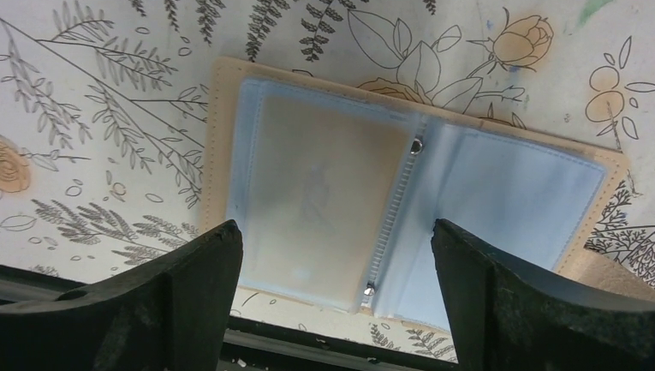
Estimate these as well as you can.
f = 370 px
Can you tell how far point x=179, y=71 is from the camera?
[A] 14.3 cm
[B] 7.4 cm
A
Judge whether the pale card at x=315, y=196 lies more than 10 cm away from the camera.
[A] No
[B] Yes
B
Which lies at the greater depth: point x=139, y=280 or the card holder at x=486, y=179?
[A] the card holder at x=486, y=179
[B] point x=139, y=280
A
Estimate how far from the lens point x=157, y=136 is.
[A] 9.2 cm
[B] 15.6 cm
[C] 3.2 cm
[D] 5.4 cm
B
